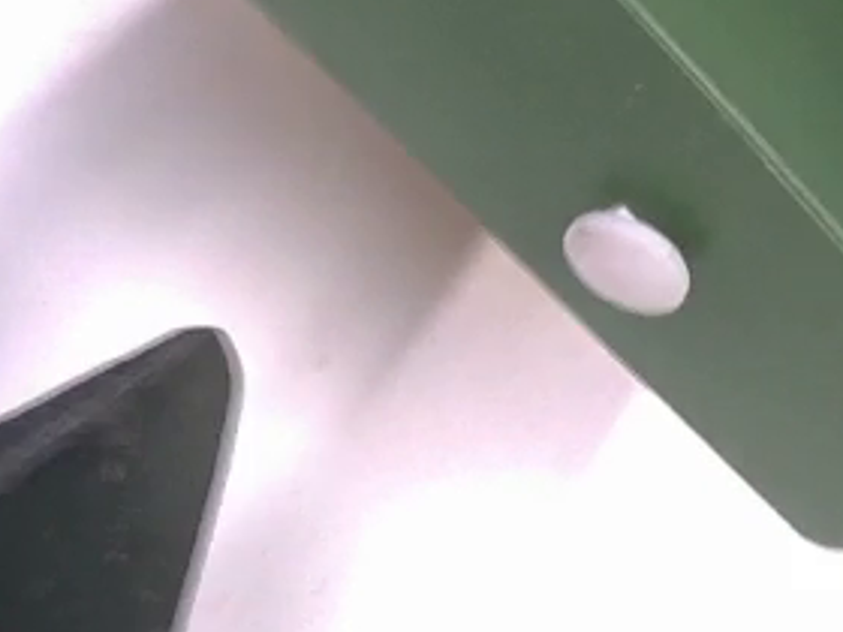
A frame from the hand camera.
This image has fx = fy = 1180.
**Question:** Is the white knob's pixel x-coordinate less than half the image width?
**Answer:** no

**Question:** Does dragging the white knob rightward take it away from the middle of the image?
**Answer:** yes

